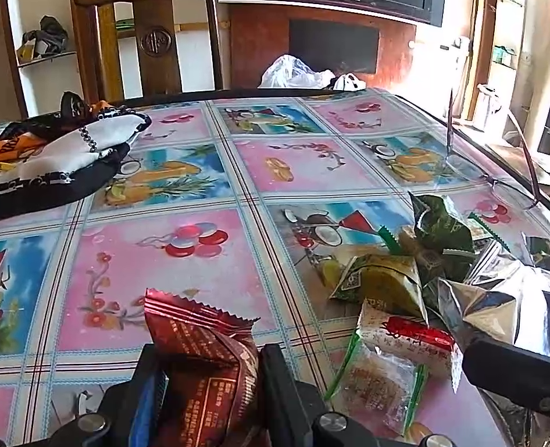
What's the z-distance of pixel (x=461, y=26) from the camera? Reply in plain English.
The distance from the camera to pixel (x=461, y=26) comes out to 180.1 cm.
Estimate depth: pixel (x=249, y=131). Reply in plain English.
The depth at pixel (x=249, y=131) is 44.6 cm.
Pixel (x=308, y=412) and pixel (x=259, y=178): which of them is farther from the lens? Reply in plain English.
In terms of distance to the camera, between pixel (x=308, y=412) and pixel (x=259, y=178) the larger belongs to pixel (x=259, y=178).
From where this photo was taken, how far away is pixel (x=285, y=204)? Reply in plain English.
The estimated depth of pixel (x=285, y=204) from the camera is 30.3 cm.
Camera-wise, pixel (x=81, y=114) or pixel (x=263, y=383), which is closer? Reply in plain English.
Of pixel (x=263, y=383) and pixel (x=81, y=114), the one nearer the lens is pixel (x=263, y=383).
